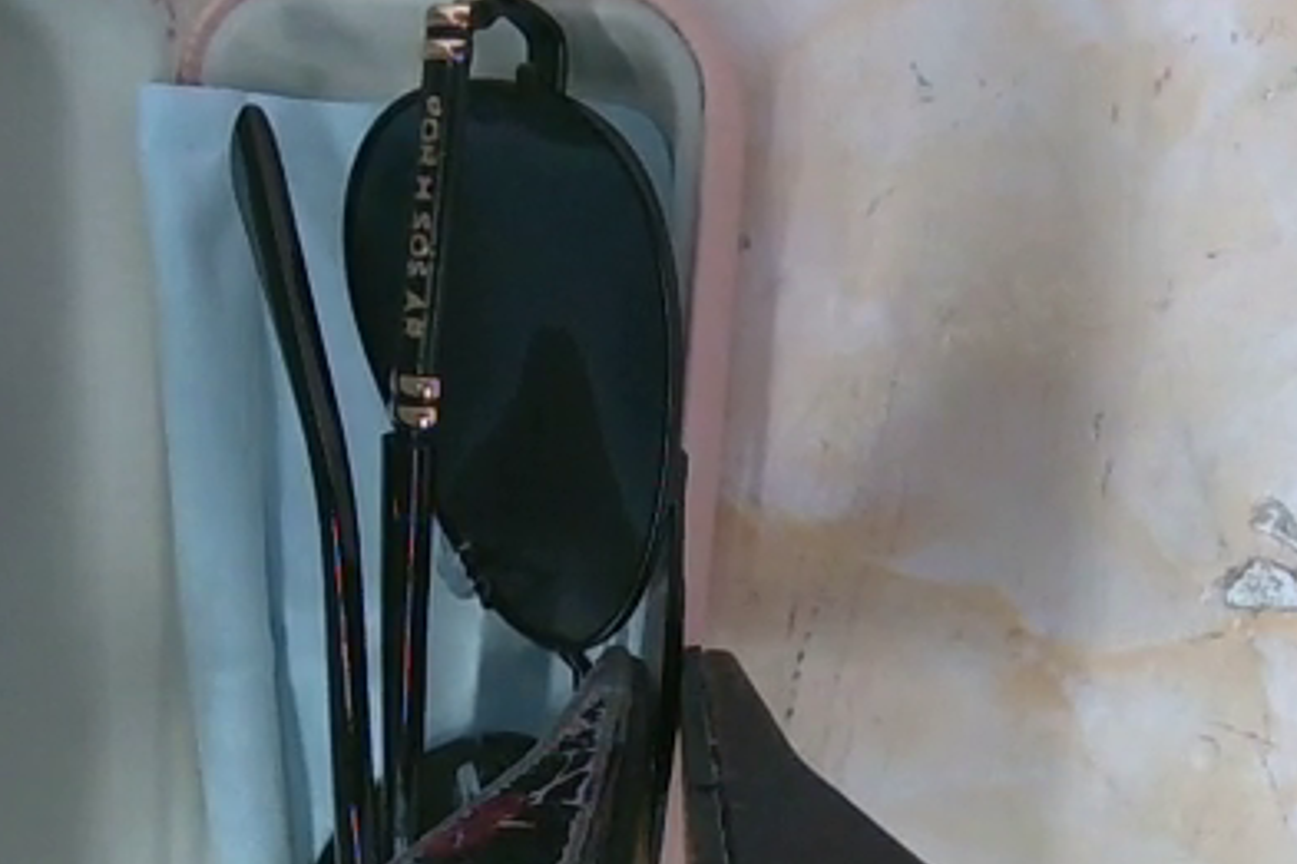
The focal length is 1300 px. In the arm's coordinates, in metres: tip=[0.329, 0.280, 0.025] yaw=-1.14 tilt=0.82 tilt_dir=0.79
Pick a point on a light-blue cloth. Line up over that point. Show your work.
Light-blue cloth: pixel (236, 455)
Where the gripper would land: (705, 652)
Gap right in the picture ≈ -0.056 m
Gap up in the picture ≈ 0.024 m
Picture right, in the arm's axes = (cos(yaw), sin(yaw)) = (cos(-1.14), sin(-1.14)) = (0.418, -0.909)
Picture up, in the arm's axes = (-sin(yaw), cos(yaw)) = (0.909, 0.418)
Move = gap right · picture right + gap up · picture up = -0.056 · (0.418, -0.909) + 0.024 · (0.909, 0.418) = (-0.002, 0.061) m
Target = tip + move = (0.329, 0.280) + (-0.002, 0.061) = (0.327, 0.341) m
Length of the move = √((-0.002)² + 0.061²) = 0.061 m
Already lined up (within 0.02 m)? 0.061 ≥ 0.02, so no
